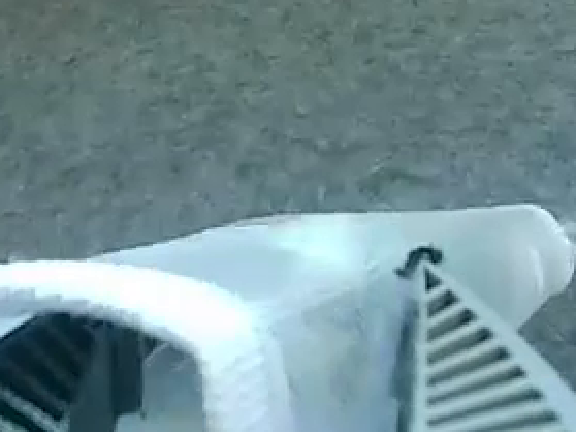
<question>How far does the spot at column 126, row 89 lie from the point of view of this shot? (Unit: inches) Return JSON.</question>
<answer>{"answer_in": 14.7}</answer>
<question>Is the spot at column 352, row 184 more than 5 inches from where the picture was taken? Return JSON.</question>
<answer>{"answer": true}</answer>
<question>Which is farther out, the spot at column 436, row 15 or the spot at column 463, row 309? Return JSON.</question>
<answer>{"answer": "spot at column 436, row 15"}</answer>
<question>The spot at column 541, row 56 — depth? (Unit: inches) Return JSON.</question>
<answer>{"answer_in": 13.6}</answer>
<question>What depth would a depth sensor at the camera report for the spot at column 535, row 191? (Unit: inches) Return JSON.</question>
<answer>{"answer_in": 12.3}</answer>
